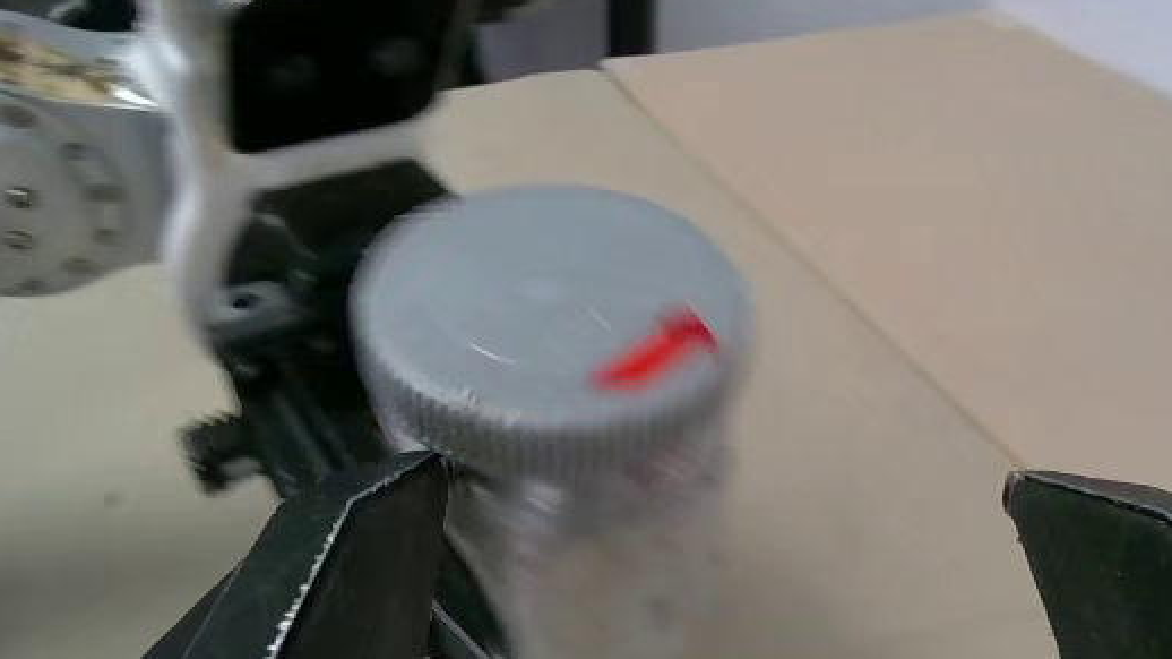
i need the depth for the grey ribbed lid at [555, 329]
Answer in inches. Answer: 4.2 inches
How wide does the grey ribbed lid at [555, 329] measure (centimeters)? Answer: 4.9 centimeters
